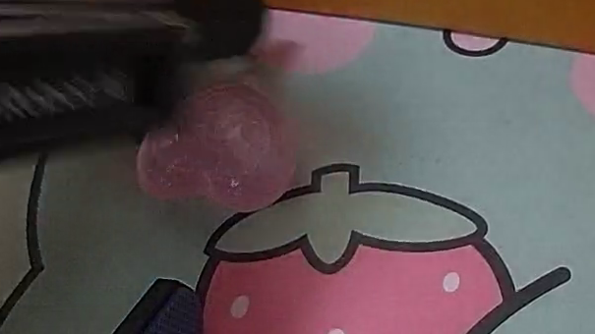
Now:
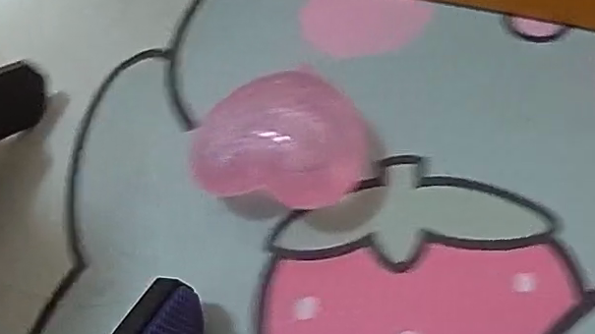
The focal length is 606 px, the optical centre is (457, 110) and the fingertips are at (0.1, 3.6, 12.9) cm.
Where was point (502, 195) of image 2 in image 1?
[430, 200]
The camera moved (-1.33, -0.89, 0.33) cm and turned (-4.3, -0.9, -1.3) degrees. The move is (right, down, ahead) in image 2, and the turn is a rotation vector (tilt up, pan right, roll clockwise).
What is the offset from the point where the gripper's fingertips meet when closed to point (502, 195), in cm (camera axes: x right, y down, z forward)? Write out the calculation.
In image 1: (430, 200)
Lens distortion: small
Without the rotation = (430, 200) rotated by (4.3, 0.9, 1.3) degrees = (438, 153)
Parallax in x = 438 - 502 = -64 px
Pixels from centre = 438 - 457 = -19 px
Depth = (focal length * move right - pixels from centre * move ahead) / parallax = (606 * (-1.33) - (-19) * 0.33) / (-64) = (-805.98 - (-6.27)) / (-64) = -799.71 / (-64) = 12.5 cm
Right of the camera = (x - centre x) * depth / focal length = (502 - 457) * 12.5 / 606 = 0.9 cm
Down from the camera = (y - centre y) * depth / focal length = (195 - 110) * 12.5 / 606 = 1.8 cm
Offset = (right, down, depth) - fingertips = (0.9, 1.8, 12.5) - (0.1, 3.6, 12.9) = (0.8, -1.8, -0.4) cm
If I closed now, would that point be between the fingertips? no
